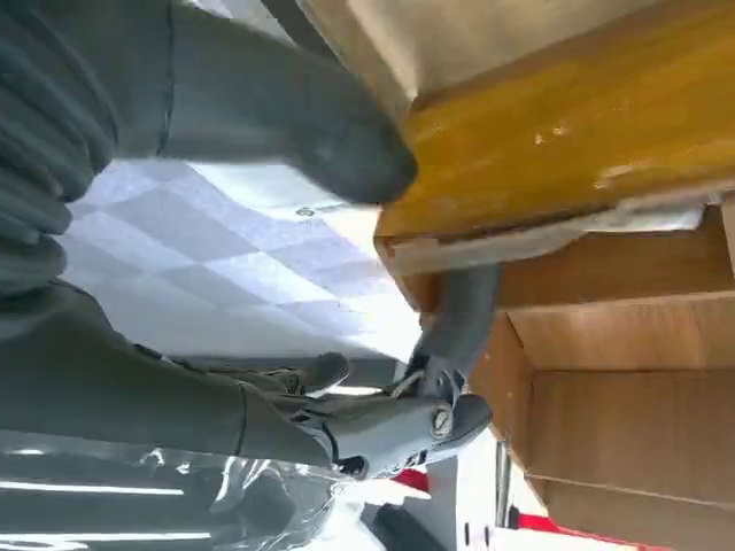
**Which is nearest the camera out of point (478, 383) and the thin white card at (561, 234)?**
the thin white card at (561, 234)

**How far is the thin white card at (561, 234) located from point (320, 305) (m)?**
2.398 meters

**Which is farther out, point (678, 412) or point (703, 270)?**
point (678, 412)

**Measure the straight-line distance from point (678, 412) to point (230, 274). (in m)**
2.347 meters

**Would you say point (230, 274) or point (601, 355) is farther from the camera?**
point (230, 274)

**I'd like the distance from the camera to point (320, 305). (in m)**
2.503 meters

